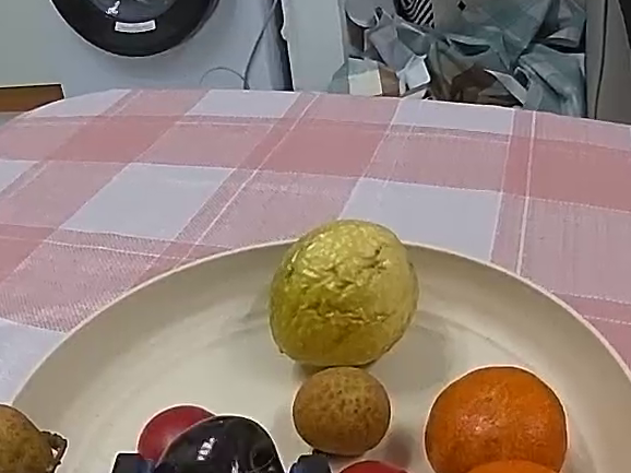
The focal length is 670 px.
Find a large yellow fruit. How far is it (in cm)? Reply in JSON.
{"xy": [342, 302], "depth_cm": 21.1}
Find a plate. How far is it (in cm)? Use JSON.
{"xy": [190, 335], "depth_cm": 25.6}
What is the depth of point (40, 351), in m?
0.28
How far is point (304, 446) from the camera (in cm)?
21.3
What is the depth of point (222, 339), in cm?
25.6
